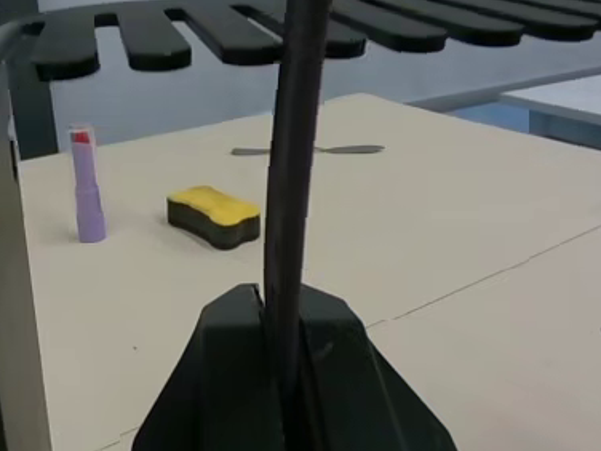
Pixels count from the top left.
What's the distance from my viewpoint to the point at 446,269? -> 40.0cm
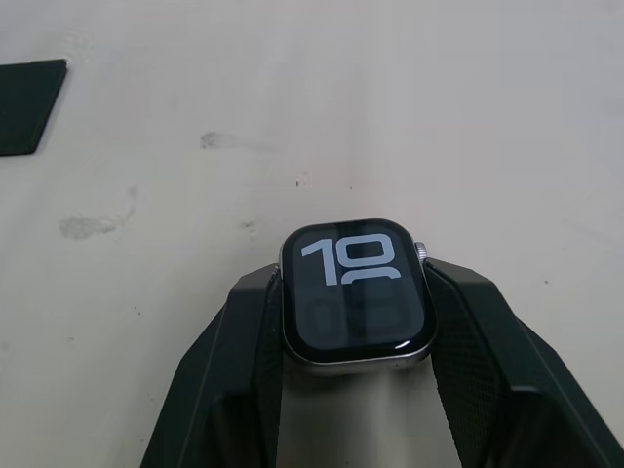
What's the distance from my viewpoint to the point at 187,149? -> 13.5cm
